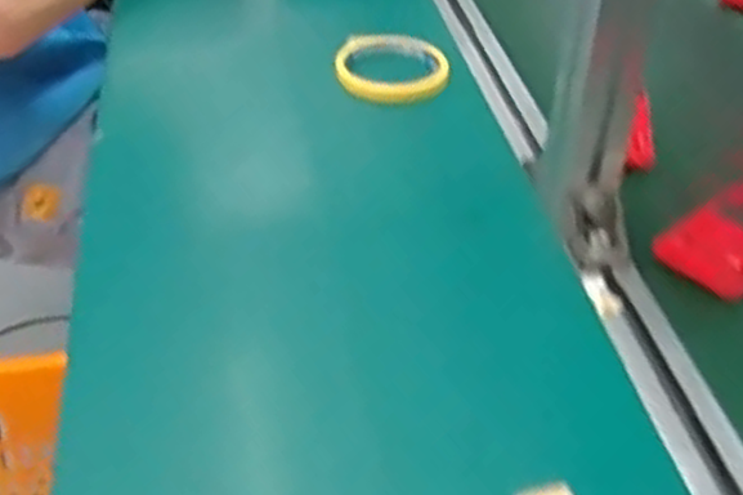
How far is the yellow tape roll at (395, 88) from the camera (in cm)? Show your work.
Edge pixels: (334, 69), (450, 69)
Actual size ≈ 9.7 cm
Size in the image = 450 − 334 = 116 px
Focal length ≈ 950 px
Depth = focal length × actual size / size in the image = 950 × 9.7 / 116 = 79.4 cm
